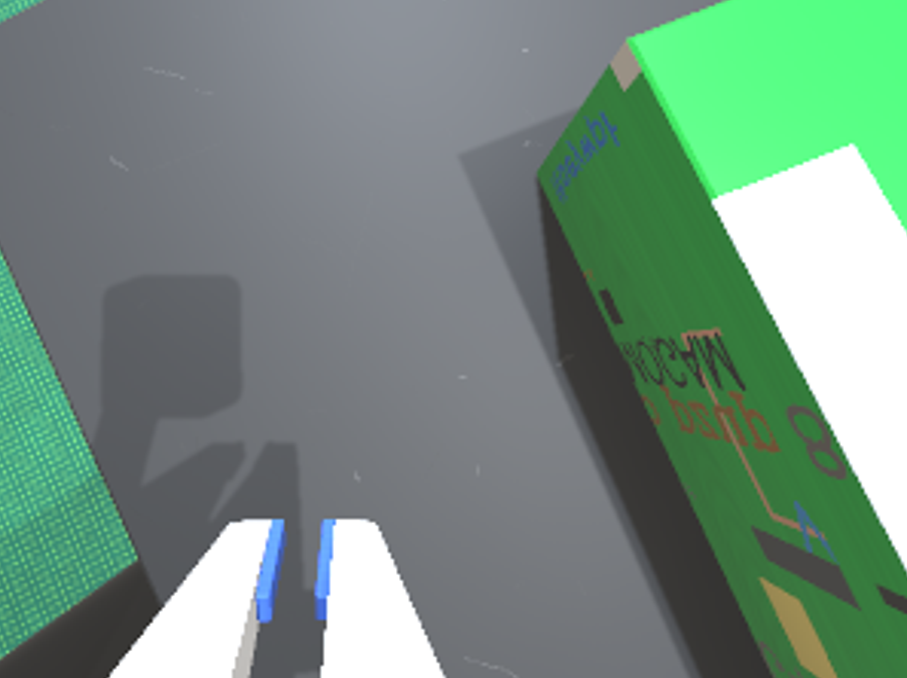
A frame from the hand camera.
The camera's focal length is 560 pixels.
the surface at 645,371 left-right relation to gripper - right
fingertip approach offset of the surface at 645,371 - 6.0 cm
